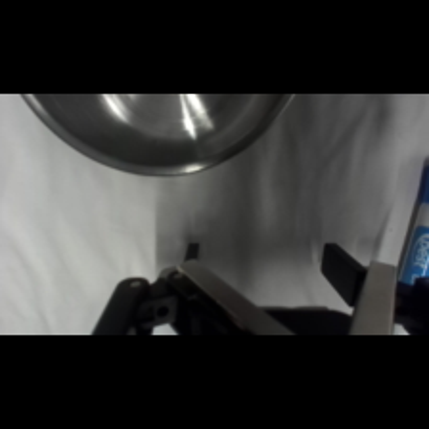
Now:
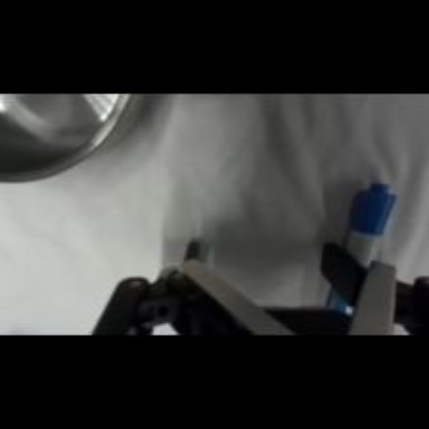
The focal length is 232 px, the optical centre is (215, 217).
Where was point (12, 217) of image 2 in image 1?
[113, 216]
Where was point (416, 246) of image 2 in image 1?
out of view
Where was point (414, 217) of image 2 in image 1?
out of view
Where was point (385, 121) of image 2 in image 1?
out of view
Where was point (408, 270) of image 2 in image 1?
out of view
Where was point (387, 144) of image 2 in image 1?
out of view
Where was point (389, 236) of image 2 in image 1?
out of view
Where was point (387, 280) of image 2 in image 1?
on the gripper
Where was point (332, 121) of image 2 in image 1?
out of view
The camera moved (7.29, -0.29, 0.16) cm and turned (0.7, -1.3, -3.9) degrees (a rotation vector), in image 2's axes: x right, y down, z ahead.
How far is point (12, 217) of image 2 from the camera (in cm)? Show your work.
In image 1: (113, 216)
Lens distortion: small
With the camera's turn undone = (113, 216) rotated by (-0.7, 1.3, 3.9) degrees = (119, 212)
Shift in x = 119 − 12 = 107 px
Pixels from centre = 119 − 215 = -96 px
Depth = (focal length × move right − pixels from centre × move ahead) / shift = (232 × 7.29 − (-96) × 0.16) / 107 = (1691.28 − (-15.36)) / 107 = 1706.64 / 107 = 15.9 cm
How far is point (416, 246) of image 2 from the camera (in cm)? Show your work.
In image 1: out of view, so can't triangulate
Depth by eye ≈ 14.6 cm
